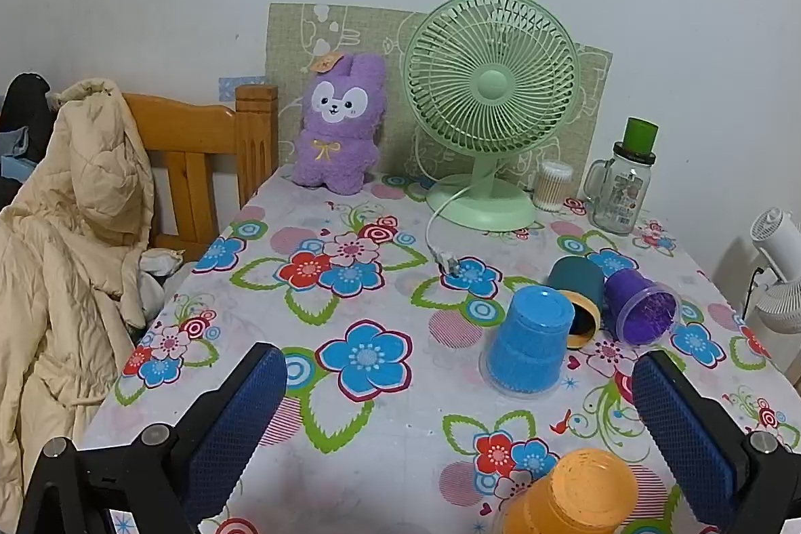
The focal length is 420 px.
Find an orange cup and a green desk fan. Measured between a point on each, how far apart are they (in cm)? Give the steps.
Orange cup: pixel (570, 514), depth ≈ 16.8 cm
Green desk fan: pixel (490, 76), depth ≈ 46.1 cm
Offset across the image ≈ 31.9 cm
Depth offset = 46.1 − 16.8 = 29.3 cm
Straight-line distance = √(offset across the image² + depth offset²) = √(31.9² + 29.3²) = 43.3 cm
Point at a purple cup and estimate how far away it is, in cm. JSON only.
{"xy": [641, 305], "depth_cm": 42.3}
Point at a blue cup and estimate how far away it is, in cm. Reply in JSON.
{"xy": [524, 358], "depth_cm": 31.8}
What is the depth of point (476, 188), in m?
0.640
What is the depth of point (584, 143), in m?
0.734
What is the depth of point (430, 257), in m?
0.514
